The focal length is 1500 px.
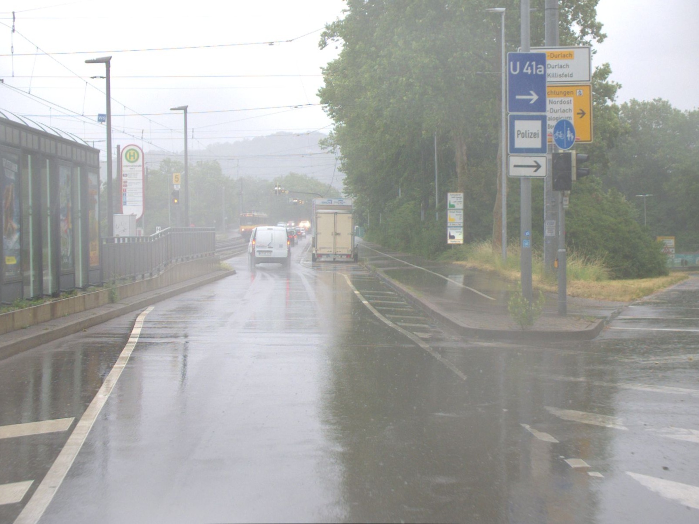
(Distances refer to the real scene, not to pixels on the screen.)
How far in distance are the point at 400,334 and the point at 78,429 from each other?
1102cm

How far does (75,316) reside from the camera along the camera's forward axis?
2352 cm

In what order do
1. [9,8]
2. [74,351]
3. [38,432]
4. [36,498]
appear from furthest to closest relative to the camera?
[74,351] → [9,8] → [38,432] → [36,498]

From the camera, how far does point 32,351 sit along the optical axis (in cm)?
1829

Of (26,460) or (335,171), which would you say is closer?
(26,460)

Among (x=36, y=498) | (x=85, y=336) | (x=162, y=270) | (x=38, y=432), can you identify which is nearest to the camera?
(x=36, y=498)

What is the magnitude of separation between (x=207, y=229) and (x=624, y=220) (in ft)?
87.5

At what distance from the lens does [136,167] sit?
35.1 m

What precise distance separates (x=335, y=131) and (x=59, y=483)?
13.6 meters

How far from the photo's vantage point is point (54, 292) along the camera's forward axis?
22.8 meters

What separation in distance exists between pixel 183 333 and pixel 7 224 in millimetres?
36945

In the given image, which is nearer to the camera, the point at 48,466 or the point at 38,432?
the point at 48,466

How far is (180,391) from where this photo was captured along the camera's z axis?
5652cm

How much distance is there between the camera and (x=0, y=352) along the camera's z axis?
54.0 feet

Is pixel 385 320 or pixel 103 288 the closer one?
pixel 385 320

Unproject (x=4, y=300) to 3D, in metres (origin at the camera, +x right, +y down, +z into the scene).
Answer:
(-4.52, 0.50, 19.55)

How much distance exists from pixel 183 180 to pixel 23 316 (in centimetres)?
3659

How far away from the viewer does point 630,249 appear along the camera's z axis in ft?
220

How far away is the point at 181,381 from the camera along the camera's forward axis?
186 feet

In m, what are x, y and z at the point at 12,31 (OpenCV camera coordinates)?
(-3.60, -2.45, 15.93)

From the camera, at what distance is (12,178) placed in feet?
65.3

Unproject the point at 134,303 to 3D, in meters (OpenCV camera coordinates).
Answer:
(-4.08, 0.78, 28.37)

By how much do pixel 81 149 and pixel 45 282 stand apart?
12.9 ft
